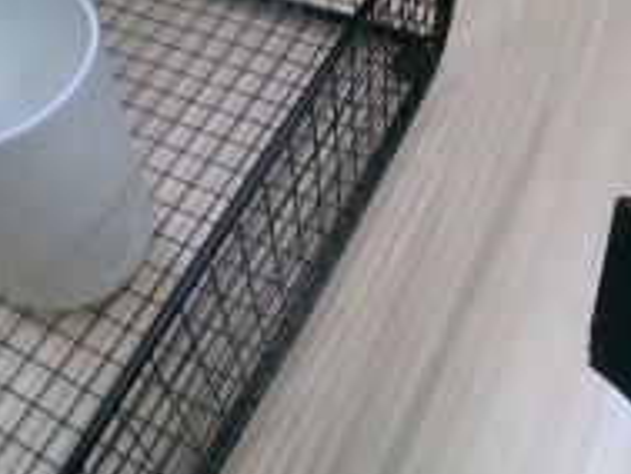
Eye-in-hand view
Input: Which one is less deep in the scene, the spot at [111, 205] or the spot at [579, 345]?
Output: From the camera's viewpoint, the closer of the spot at [111, 205] and the spot at [579, 345] is the spot at [111, 205].
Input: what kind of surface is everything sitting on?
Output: a light wood-grain surface
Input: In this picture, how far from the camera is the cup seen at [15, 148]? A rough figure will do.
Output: The range from the camera to the cup seen at [15, 148] is 7 inches.
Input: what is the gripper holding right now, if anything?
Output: nothing
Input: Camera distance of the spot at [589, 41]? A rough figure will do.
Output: The spot at [589, 41] is at a depth of 13 inches.
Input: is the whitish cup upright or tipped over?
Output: the cup is standing upright.
